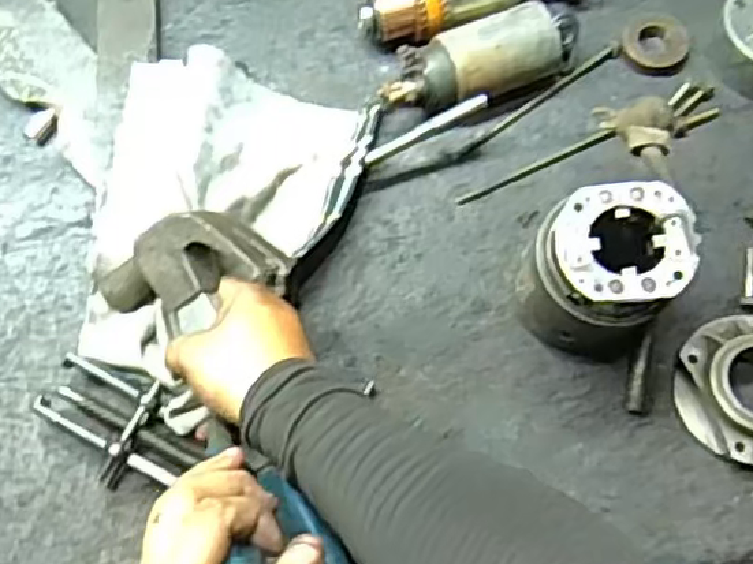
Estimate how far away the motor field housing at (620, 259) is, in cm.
49.1
